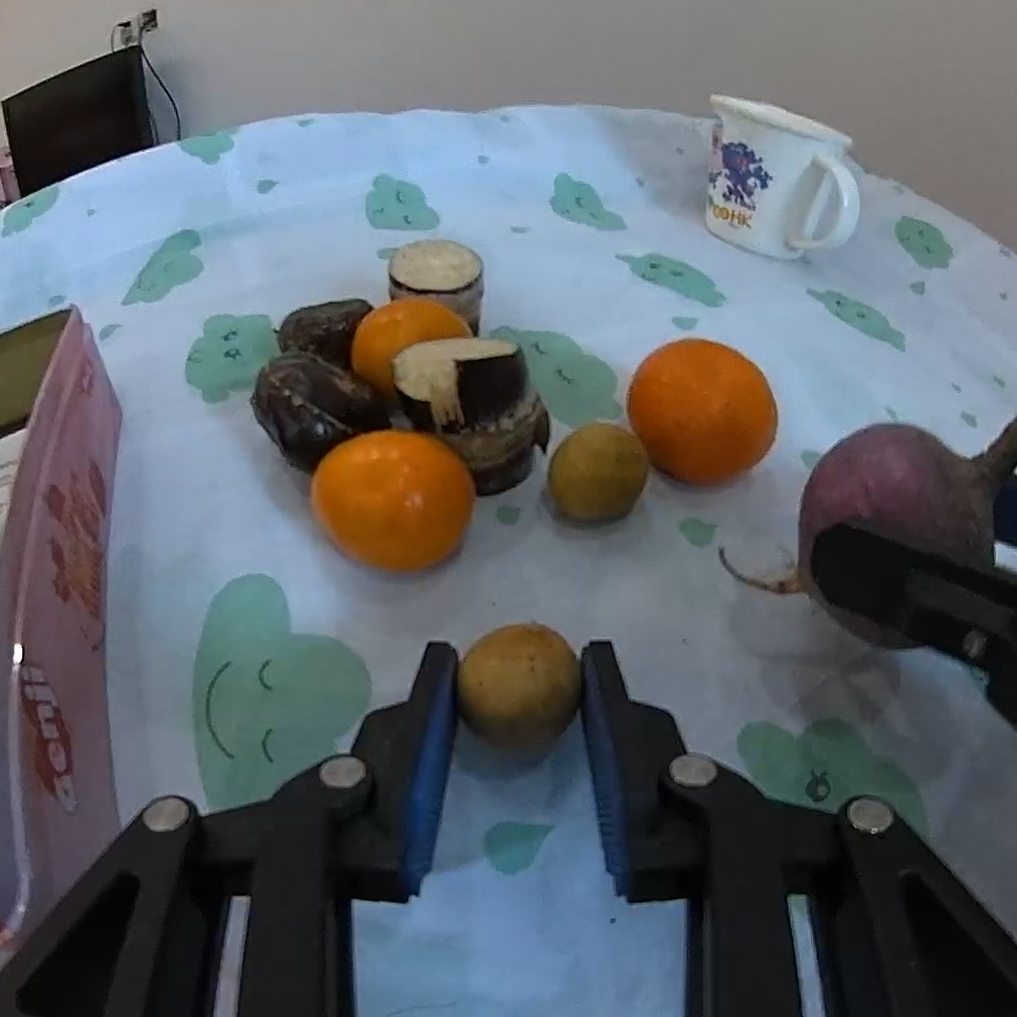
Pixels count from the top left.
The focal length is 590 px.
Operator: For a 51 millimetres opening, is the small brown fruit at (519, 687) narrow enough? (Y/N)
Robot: Y
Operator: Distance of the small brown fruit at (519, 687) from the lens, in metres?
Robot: Estimated at 0.10 metres.
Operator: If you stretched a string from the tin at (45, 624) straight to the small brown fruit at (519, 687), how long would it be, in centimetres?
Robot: ~10 centimetres
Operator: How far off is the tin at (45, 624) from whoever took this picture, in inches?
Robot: The tin at (45, 624) sits about 4 inches away.
